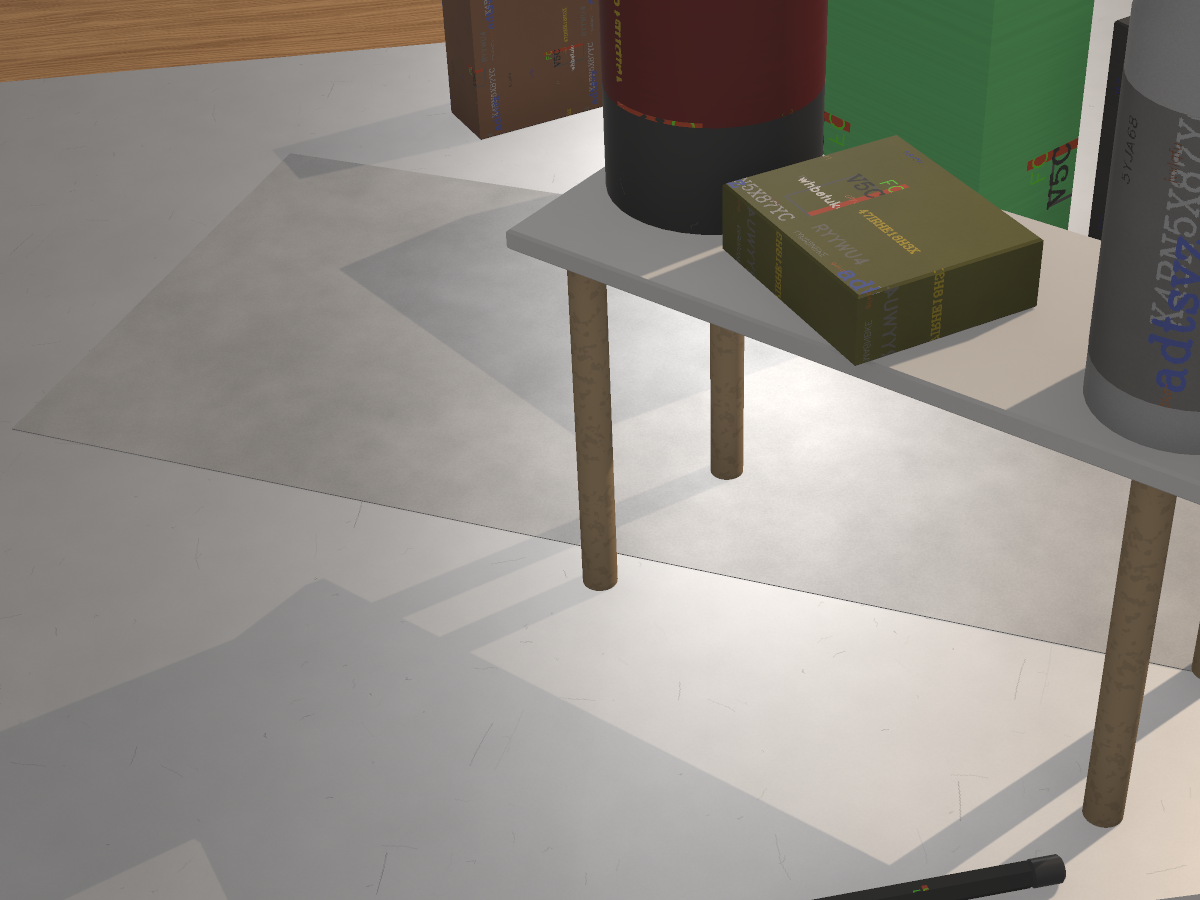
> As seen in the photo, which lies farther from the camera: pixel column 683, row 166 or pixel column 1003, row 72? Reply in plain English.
The farther one is pixel column 1003, row 72.
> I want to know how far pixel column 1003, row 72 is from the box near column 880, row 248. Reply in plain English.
I get 0.280 m.
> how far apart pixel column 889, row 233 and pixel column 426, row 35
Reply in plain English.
I get 2.060 m.
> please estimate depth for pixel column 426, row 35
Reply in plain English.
Roughly 2.618 m.
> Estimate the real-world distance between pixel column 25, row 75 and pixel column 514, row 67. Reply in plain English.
Best guess: 1.672 m.
